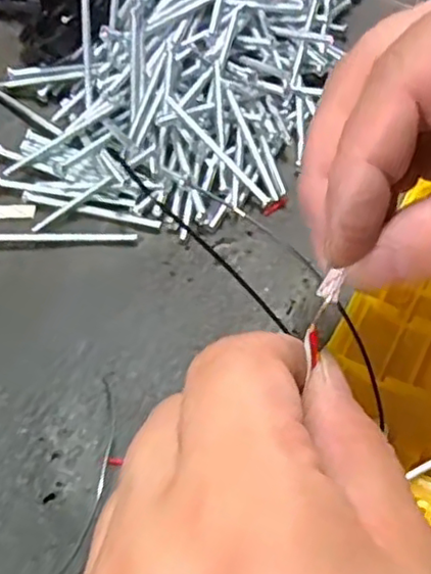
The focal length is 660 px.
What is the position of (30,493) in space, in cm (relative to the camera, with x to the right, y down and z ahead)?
(-6.0, 6.8, 21.8)

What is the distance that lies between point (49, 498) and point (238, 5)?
25.0cm

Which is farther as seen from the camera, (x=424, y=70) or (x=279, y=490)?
(x=424, y=70)

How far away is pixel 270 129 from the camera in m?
0.308

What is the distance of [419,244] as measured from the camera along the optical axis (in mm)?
157

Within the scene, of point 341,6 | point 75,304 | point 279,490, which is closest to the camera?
point 279,490

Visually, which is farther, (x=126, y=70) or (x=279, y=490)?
(x=126, y=70)

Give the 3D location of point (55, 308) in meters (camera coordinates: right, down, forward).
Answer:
(-0.060, 0.010, 0.264)

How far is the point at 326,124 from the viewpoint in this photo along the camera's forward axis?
0.558 feet

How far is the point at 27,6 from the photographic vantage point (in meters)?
0.383

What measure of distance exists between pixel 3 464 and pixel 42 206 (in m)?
0.117

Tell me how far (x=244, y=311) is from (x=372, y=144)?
0.359 feet

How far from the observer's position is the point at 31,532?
211mm

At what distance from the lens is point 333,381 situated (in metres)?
0.165

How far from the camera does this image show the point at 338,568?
0.338 feet

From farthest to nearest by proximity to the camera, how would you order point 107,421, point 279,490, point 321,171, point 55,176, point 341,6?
point 341,6 → point 55,176 → point 107,421 → point 321,171 → point 279,490

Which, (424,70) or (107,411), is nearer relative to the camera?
(424,70)

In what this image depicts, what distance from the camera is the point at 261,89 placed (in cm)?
32.4

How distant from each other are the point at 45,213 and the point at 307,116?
128 mm

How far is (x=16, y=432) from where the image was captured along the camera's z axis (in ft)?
0.762

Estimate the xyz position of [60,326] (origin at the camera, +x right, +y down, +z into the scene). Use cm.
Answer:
(-5.8, 1.6, 25.9)

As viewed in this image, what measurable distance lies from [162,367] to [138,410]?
0.71 inches

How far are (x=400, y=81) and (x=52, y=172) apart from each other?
196mm
